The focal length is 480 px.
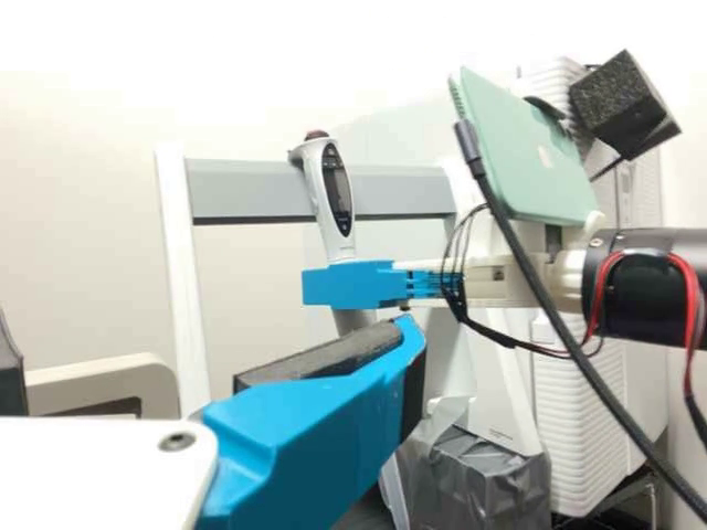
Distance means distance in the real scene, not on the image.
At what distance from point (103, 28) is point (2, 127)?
0.957ft

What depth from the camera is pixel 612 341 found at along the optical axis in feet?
1.704

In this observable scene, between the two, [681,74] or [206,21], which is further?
[206,21]

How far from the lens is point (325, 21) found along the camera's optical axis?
1215 millimetres

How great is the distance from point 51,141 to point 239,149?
381 millimetres

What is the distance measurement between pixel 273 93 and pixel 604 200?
87.4 cm

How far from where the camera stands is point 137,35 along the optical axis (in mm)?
1062

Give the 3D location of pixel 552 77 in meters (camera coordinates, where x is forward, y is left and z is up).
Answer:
(0.466, -0.191, 0.180)

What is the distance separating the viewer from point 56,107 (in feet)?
3.321

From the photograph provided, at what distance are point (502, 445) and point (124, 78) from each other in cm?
105.4

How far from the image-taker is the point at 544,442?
46.9 cm

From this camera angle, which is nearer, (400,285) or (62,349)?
(400,285)

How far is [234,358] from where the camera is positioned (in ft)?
3.713

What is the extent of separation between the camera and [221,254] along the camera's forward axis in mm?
1134

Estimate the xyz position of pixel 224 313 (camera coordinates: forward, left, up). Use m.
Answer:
(1.128, 0.301, -0.112)

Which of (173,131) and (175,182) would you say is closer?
(175,182)

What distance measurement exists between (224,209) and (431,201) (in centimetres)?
19.6

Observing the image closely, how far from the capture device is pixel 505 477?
40.8cm

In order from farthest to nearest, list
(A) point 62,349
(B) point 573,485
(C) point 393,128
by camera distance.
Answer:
1. (A) point 62,349
2. (C) point 393,128
3. (B) point 573,485

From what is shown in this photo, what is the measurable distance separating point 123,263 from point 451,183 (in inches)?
33.33

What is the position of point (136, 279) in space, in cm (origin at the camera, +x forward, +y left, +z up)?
(107.9, 48.3, -3.3)

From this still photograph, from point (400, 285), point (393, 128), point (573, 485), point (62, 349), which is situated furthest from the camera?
point (62, 349)

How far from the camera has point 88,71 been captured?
103.3 centimetres
